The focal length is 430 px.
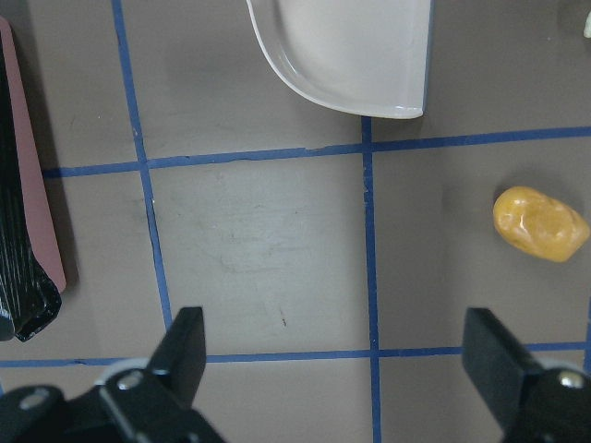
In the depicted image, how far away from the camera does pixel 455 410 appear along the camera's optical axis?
48.2 centimetres

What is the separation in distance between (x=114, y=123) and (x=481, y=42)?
1.253 ft

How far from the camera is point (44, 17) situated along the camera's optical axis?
0.433m

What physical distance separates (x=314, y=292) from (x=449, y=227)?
6.28 inches

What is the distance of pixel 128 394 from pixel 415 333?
0.421m

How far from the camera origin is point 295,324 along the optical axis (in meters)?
0.476

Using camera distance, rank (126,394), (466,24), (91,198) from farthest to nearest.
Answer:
(91,198)
(466,24)
(126,394)

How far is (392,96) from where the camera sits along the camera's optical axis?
42.6 centimetres

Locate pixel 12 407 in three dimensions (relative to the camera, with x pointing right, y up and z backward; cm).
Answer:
(-6.1, -4.0, -9.0)

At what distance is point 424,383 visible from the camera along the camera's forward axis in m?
0.478

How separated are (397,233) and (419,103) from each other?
5.29 inches

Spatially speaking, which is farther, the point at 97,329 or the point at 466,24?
the point at 97,329

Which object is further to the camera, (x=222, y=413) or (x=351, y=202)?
(x=222, y=413)

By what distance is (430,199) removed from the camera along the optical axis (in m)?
0.447

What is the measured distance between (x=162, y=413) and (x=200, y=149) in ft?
1.272

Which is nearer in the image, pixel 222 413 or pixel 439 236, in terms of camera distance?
pixel 439 236

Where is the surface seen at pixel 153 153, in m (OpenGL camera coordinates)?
(-0.154, 0.071, -0.452)

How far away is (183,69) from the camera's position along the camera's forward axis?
0.437 m

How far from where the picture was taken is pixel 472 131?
434 mm

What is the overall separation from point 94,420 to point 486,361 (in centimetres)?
10.3

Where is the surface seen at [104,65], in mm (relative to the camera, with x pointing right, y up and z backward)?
(-200, 159, -439)

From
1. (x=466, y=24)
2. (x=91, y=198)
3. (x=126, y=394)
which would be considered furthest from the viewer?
(x=91, y=198)

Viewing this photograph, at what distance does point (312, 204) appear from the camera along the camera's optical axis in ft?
1.488
